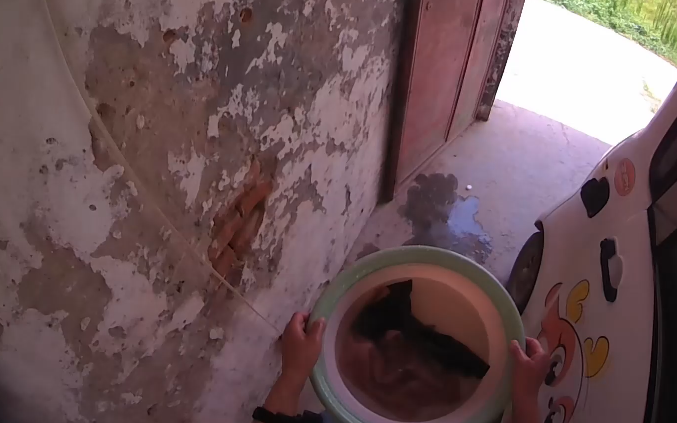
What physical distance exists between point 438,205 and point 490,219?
30.9 centimetres

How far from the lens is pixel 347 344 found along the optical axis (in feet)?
1.775

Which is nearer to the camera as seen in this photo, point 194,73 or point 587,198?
point 194,73

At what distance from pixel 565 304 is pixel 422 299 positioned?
1.680ft

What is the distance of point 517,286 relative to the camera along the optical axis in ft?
4.002

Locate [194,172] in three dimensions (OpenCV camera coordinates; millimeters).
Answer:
(-233, -56, 448)

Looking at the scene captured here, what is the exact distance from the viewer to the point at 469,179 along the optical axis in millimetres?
1756

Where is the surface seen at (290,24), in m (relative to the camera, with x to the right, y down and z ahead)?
(-0.103, -0.340, 0.490)

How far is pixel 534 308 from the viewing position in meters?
0.903

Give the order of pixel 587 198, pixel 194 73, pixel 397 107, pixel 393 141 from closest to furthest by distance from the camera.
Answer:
pixel 194 73 → pixel 587 198 → pixel 397 107 → pixel 393 141

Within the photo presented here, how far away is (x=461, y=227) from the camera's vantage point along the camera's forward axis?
1.598 m

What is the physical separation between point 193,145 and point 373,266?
1.223 ft

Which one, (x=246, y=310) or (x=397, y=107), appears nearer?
(x=246, y=310)

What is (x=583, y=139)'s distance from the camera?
1.866 meters

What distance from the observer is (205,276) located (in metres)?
0.567

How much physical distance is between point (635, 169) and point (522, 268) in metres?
0.787

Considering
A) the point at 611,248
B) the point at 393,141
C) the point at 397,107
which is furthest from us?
the point at 393,141

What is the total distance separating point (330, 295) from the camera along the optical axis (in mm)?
533

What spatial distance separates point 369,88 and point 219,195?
638mm

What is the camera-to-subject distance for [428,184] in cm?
173.9

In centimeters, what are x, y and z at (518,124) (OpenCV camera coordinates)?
(134.6, -64.7, 195.4)

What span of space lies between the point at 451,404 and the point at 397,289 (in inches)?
10.23

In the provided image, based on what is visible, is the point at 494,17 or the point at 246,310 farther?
the point at 494,17
